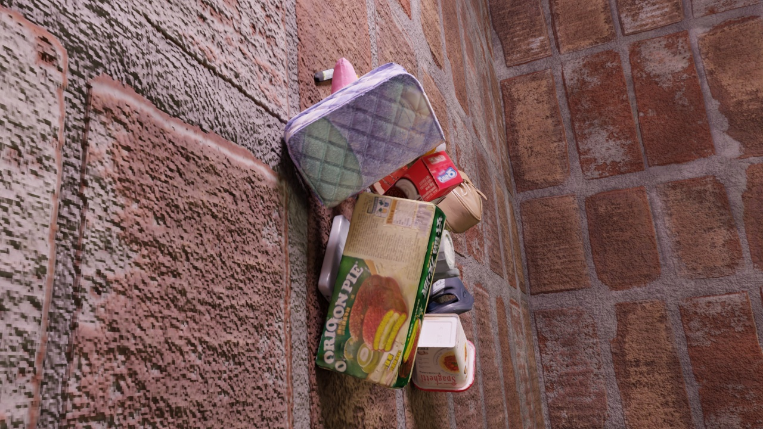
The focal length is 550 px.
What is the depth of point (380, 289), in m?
0.692
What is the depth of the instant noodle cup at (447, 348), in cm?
101.3
